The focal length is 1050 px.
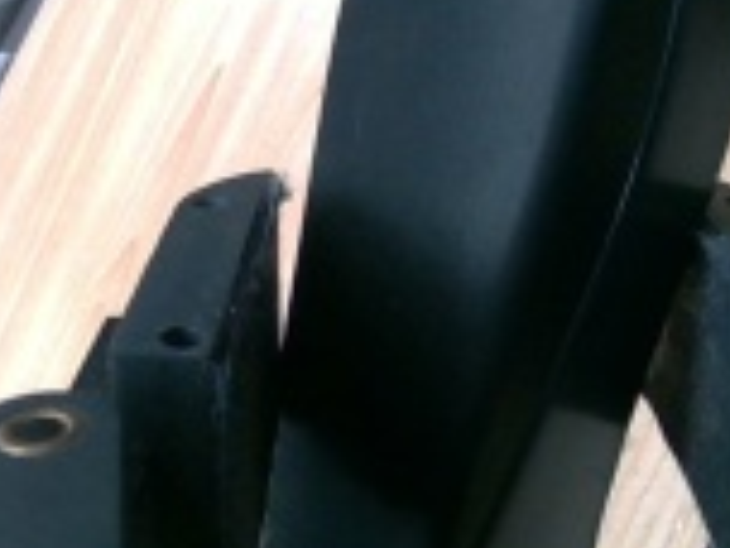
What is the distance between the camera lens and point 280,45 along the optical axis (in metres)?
0.359

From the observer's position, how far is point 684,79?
73 mm

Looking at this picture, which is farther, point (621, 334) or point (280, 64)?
point (280, 64)

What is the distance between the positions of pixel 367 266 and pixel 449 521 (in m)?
0.020

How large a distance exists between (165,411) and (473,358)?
22 millimetres

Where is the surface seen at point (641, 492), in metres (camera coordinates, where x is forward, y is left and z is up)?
(0.216, -0.056, -0.044)

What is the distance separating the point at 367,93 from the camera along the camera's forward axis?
8.3cm

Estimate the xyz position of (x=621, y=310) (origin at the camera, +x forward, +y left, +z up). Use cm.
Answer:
(7.9, -1.9, -0.3)

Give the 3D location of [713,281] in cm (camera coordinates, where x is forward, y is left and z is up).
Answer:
(8.3, -2.8, 0.0)

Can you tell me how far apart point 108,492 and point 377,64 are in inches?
1.53

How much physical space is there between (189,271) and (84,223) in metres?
0.342

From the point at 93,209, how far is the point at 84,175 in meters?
0.021

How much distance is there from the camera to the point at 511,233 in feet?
0.240

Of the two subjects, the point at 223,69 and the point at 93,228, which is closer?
the point at 223,69

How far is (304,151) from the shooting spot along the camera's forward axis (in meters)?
0.330

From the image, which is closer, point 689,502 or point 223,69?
point 689,502

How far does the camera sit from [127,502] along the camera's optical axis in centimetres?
6.5

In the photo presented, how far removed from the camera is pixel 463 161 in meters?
0.076

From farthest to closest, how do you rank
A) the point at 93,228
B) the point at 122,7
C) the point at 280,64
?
the point at 122,7
the point at 93,228
the point at 280,64

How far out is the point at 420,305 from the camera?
79 mm

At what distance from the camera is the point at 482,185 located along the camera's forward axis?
0.244 feet

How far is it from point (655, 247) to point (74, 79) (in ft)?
1.390

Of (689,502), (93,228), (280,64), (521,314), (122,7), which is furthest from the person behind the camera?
(122,7)
